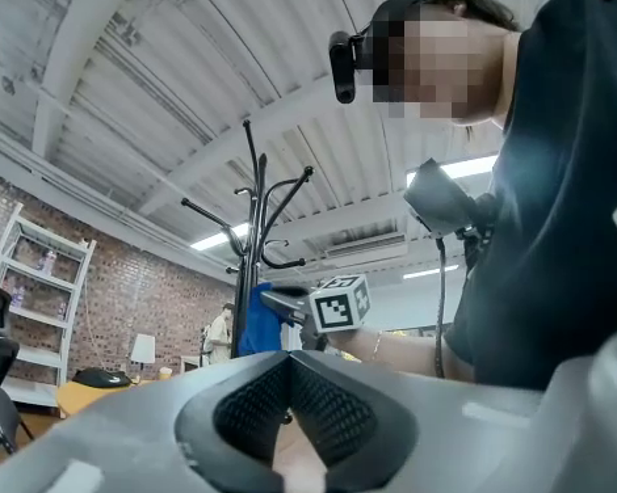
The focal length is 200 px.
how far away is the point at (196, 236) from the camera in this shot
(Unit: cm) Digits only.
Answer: 344.3
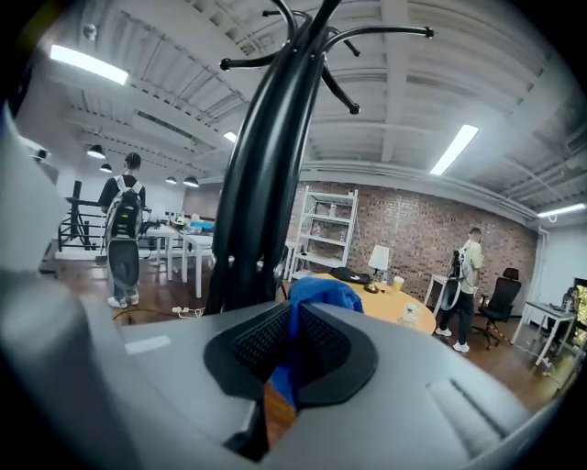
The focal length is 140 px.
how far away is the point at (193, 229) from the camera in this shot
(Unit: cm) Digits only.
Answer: 200.8
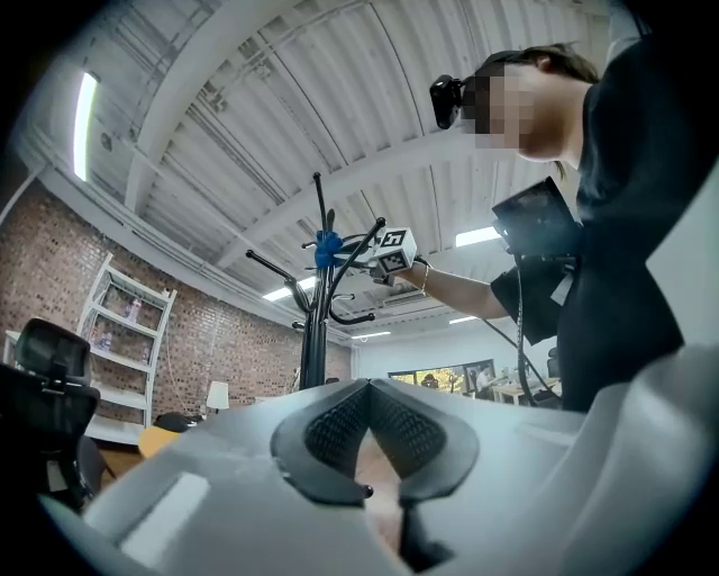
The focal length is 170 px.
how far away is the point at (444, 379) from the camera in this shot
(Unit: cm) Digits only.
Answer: 440.8
